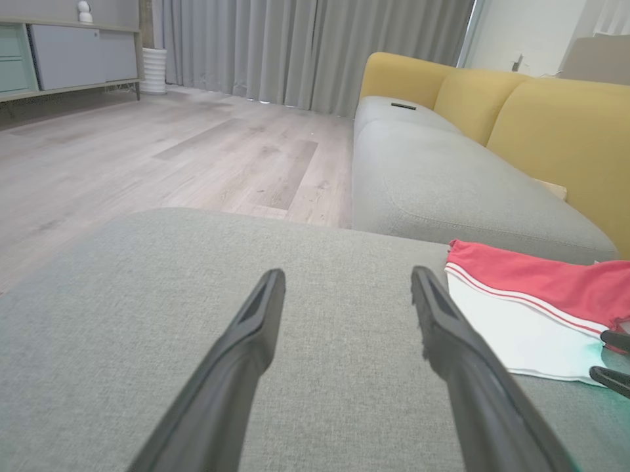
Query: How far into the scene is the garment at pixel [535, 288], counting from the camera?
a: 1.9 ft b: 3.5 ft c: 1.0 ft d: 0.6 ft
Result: c
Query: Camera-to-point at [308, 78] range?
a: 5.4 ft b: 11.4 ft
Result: b
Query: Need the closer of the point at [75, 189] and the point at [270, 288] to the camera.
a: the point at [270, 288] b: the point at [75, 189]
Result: a
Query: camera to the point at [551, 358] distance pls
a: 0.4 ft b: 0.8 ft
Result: b
